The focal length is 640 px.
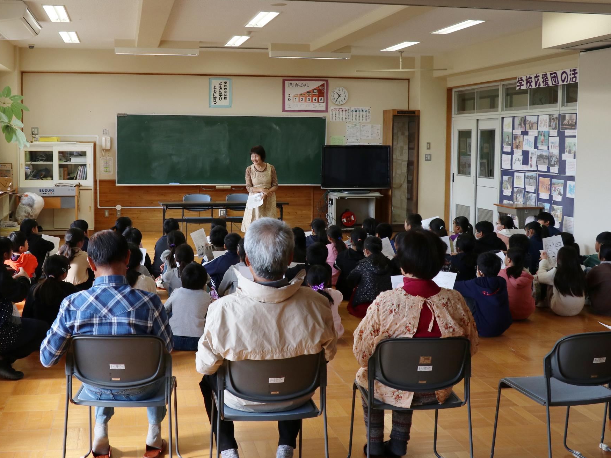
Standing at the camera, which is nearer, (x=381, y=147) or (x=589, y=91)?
(x=589, y=91)

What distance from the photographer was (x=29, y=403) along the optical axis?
11.3ft

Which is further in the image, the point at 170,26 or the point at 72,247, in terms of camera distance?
the point at 170,26

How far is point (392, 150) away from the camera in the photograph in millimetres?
10678

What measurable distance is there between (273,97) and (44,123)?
3.58m

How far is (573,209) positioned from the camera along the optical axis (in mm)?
7681

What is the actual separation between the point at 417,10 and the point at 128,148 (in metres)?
5.53

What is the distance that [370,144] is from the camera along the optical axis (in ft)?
35.2

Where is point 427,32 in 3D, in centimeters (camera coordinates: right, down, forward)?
(155, -249, 815)

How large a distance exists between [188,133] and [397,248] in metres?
8.07

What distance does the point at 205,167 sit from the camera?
1030 centimetres

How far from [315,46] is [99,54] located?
337 centimetres

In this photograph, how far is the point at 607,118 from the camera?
644 cm

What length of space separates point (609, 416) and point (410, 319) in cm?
147

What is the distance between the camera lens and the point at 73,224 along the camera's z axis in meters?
5.87

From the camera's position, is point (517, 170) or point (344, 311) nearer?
point (344, 311)

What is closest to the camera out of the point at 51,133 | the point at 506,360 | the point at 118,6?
the point at 506,360

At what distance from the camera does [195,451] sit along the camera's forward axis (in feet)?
9.52

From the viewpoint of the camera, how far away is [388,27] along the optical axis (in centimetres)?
733

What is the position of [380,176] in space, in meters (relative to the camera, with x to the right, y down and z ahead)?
(1.25, -0.88, 10.67)

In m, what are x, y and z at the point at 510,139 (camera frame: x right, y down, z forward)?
(2.90, -1.27, 9.09)

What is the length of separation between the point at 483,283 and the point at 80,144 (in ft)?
23.1

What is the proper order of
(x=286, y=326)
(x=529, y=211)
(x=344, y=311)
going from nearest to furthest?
(x=286, y=326) → (x=344, y=311) → (x=529, y=211)
